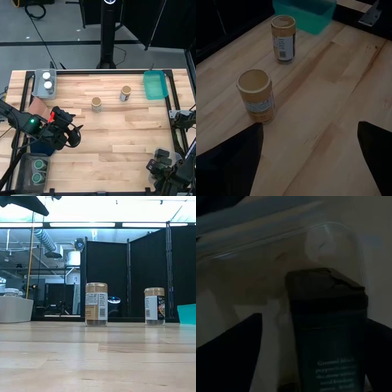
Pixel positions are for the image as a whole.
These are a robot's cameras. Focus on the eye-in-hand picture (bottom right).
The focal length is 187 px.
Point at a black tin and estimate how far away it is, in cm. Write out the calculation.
Pixel: (330, 323)
Edge pixels: (294, 330), (363, 330)
Apparent size = 363 - 294 = 69 px
Actual size ≈ 3.0 cm
Depth = focal length · actual size / apparent size = 187 · 3.0 / 69 = 8.1 cm
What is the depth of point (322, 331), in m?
0.08
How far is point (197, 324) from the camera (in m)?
0.14
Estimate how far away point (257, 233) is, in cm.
12.0
